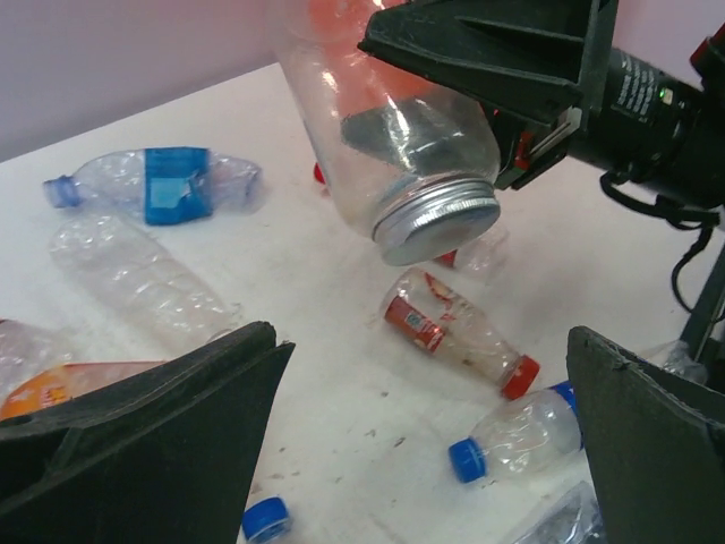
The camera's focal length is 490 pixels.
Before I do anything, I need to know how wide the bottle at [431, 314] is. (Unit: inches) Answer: Around 2.3 in across.
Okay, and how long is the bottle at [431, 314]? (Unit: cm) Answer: It's 15.0 cm long.
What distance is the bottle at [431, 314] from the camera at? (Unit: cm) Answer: It's roughly 44.6 cm from the lens.
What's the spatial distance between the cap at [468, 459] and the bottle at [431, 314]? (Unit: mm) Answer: I'd say 133 mm.
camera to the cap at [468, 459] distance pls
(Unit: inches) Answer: Close to 14.5 in.
